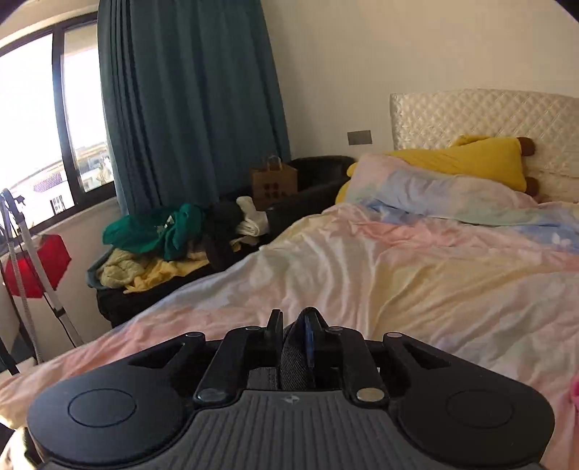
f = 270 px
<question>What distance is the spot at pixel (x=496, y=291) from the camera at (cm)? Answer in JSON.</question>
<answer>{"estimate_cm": 37.8}</answer>
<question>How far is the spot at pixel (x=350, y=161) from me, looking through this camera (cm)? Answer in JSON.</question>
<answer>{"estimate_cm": 151.5}</answer>
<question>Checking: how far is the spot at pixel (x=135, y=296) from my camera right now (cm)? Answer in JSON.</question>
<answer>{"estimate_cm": 107.4}</answer>
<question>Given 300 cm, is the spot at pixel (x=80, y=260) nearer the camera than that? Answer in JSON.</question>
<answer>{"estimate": true}</answer>
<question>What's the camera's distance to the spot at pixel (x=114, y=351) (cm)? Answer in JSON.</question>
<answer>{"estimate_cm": 40.6}</answer>
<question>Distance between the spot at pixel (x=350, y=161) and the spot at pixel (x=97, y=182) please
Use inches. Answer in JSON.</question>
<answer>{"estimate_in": 61.9}</answer>
